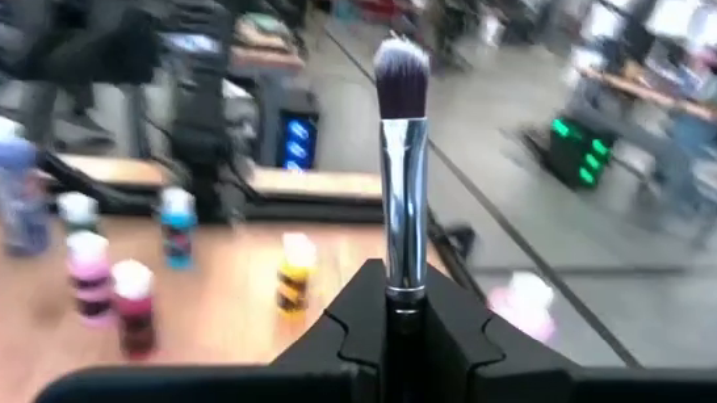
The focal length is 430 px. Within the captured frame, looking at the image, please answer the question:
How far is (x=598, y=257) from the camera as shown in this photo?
97.12 inches

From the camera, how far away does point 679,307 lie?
7.065 ft

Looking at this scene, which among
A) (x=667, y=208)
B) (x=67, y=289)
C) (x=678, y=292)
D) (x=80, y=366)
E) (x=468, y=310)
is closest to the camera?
(x=468, y=310)

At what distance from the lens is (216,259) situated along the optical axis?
22.34 inches

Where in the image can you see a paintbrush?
(399, 169)

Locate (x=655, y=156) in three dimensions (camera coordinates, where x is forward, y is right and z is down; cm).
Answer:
(295.7, 208.4, -31.2)

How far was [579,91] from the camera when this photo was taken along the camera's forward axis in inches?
144.36

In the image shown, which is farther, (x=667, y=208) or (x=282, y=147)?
(x=667, y=208)

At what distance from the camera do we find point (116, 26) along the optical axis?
27.8cm

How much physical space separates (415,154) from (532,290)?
0.30 meters

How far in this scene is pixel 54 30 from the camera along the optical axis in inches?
11.27

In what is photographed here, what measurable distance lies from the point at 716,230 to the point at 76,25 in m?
3.97

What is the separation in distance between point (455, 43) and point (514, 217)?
369.9 cm

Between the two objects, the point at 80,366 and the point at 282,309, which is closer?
the point at 80,366

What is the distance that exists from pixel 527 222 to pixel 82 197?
2.62 meters

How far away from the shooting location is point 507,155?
146.33 inches

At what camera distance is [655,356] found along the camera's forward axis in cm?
181.1

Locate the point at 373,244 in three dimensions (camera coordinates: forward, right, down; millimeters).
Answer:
(661, 24, 67)
